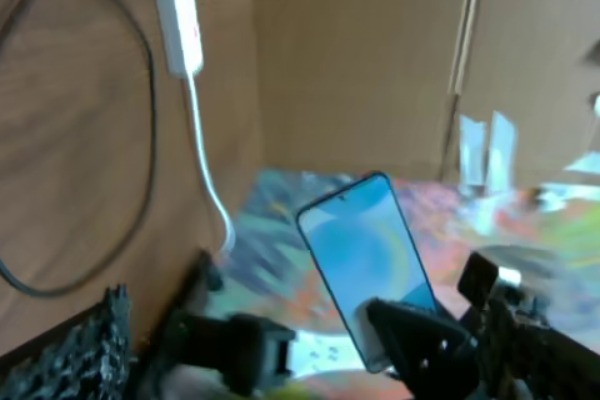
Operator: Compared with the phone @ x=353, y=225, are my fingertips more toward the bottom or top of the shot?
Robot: Bottom
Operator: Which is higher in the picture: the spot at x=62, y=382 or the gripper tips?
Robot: The gripper tips
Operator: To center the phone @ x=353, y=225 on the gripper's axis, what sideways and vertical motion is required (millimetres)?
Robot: 31 millimetres to the right / 93 millimetres down
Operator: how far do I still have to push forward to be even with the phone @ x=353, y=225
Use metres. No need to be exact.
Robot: Around 0.18 metres
